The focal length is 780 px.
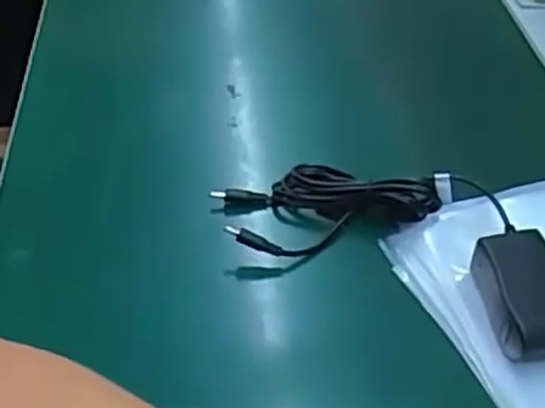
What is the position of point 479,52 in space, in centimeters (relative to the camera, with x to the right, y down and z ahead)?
(24.2, -17.7, 90.0)

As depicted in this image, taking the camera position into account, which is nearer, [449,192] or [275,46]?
[449,192]

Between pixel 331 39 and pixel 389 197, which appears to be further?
pixel 331 39

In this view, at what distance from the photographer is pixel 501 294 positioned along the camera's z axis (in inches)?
15.51

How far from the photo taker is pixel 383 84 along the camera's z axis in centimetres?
97.7

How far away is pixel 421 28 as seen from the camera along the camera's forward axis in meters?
0.89

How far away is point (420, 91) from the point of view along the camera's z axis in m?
0.97

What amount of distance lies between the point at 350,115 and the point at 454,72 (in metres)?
0.15

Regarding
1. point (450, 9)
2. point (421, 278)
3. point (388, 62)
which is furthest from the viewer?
point (388, 62)

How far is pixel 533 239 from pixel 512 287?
0.124 ft

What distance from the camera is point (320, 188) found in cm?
47.5

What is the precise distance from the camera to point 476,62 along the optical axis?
0.91m

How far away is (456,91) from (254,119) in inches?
10.30

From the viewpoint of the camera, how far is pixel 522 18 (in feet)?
2.26

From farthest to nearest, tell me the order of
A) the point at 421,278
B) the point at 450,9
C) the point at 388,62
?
the point at 388,62, the point at 450,9, the point at 421,278

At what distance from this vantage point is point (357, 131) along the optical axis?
1.03m

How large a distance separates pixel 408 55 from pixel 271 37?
0.17m

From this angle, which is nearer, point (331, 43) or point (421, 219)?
point (421, 219)

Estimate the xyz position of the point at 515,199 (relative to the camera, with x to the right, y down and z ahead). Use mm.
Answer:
(151, -3, 481)

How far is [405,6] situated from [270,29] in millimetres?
159

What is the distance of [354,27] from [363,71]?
75 millimetres

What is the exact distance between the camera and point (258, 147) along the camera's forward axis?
1.05m

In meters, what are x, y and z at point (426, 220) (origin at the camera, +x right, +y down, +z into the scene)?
(0.093, 0.010, 0.466)
